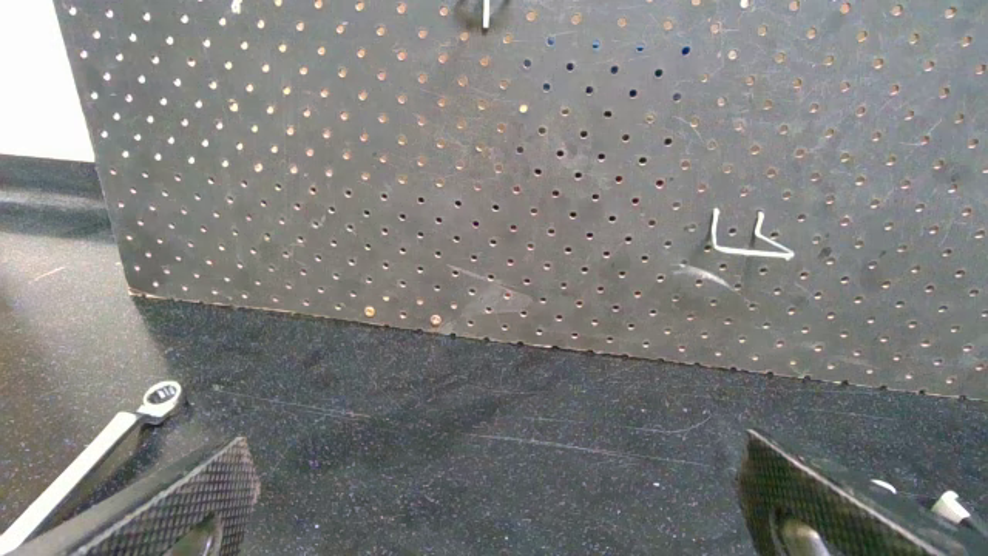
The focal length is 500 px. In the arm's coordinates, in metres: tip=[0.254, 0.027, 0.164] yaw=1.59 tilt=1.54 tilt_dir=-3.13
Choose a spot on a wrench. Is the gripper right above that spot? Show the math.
Wrench: pixel (162, 396)
Going straight down, the gripper lands: below the image
Error right in the image ≈ -0.206 m
Error up in the image ≈ 0.163 m
Image right, in the arm's axes = (cos(yaw), sin(yaw)) = (cos(1.59), sin(1.59)) = (-0.019, 1.000)
Image up, in the arm's axes = (-sin(yaw), cos(yaw)) = (-1.000, -0.019)
Move = error right × image right + error up × image up = -0.206 × (-0.019, 1.000) + 0.163 × (-1.000, -0.019) = (-0.159, -0.209) m
Target = tip + move = (0.254, 0.027) + (-0.159, -0.209) = (0.095, -0.182) m
Length of the move = √((-0.159)² + (-0.209)²) = 0.263 m
Lined up (within 0.02 m)? 0.263 ≥ 0.02, so no
